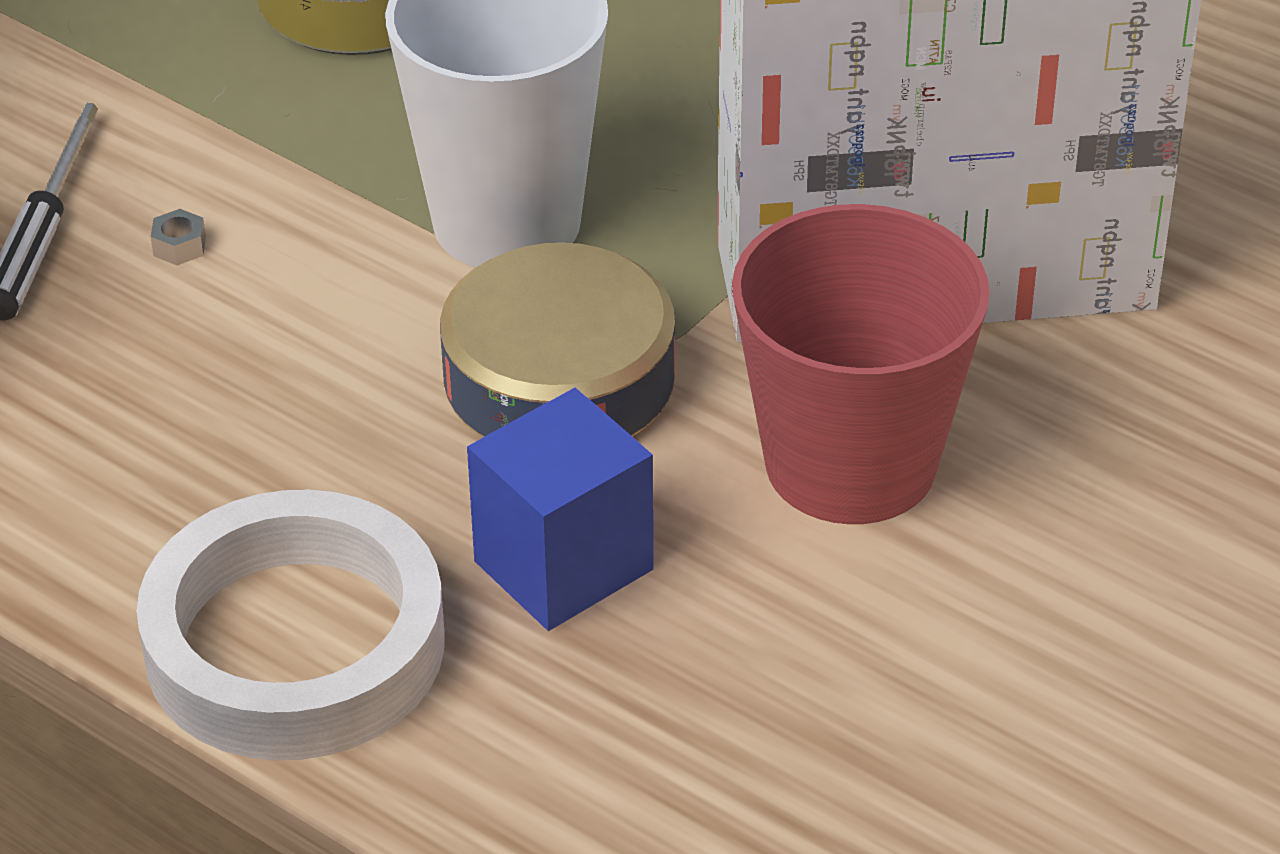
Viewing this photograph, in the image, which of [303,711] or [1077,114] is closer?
[303,711]

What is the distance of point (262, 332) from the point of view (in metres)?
1.172

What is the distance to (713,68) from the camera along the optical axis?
128.6 centimetres

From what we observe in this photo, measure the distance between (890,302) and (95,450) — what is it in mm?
291

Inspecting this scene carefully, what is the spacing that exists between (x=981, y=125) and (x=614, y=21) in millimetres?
252

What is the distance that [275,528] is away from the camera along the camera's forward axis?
1072mm

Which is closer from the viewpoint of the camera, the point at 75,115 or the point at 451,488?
the point at 451,488

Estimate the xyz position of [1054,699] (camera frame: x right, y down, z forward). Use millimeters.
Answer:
(138, 91, 1038)

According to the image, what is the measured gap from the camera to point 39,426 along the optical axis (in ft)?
3.727

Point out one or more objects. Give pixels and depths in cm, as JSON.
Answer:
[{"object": "block", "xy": [561, 508], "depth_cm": 102.7}]

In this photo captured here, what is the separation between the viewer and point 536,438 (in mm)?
1049

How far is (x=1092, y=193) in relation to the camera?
1.132 meters

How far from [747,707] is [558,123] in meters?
0.240

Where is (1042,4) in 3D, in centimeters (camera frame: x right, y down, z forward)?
(13.8, -14.5, 107.0)

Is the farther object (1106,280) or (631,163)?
(631,163)

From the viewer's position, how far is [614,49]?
1295mm

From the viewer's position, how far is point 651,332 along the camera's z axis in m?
1.117

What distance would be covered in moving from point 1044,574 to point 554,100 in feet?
0.809
